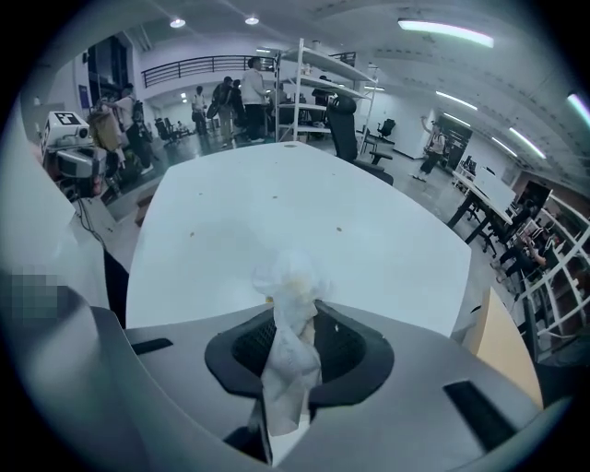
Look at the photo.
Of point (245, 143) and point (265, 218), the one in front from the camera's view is point (265, 218).
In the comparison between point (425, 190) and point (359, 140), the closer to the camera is point (425, 190).
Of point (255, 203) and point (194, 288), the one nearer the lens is point (194, 288).
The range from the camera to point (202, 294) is 12.9cm.
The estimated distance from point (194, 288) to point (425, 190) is 372.4cm.
